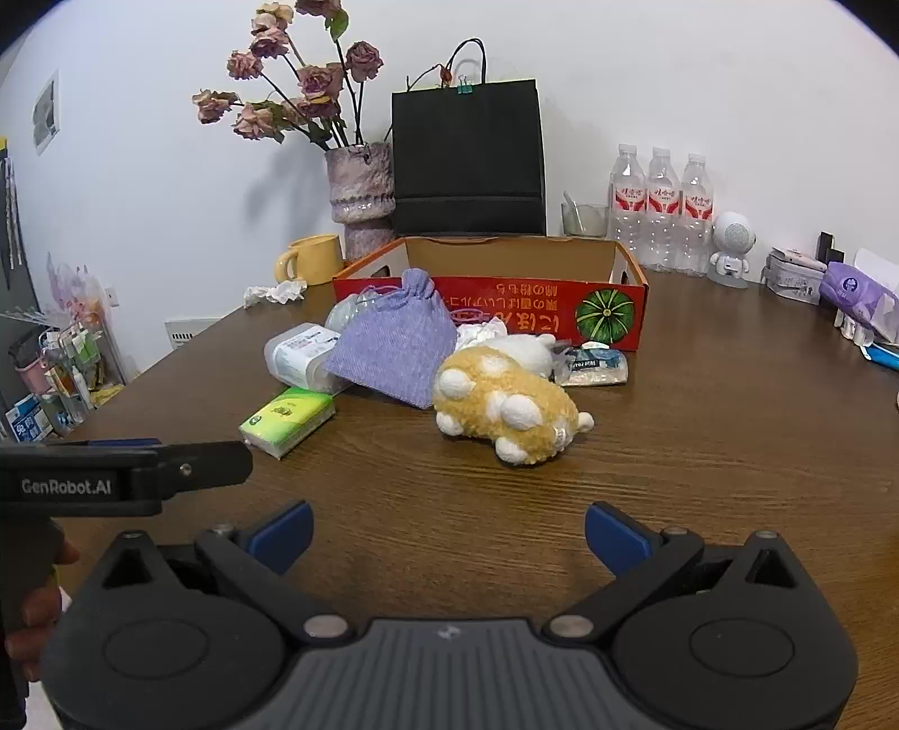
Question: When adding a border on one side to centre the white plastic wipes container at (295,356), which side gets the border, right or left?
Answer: left

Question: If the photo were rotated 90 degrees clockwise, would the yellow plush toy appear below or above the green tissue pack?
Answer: below

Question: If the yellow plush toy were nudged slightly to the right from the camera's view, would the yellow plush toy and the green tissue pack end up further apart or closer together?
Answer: further apart

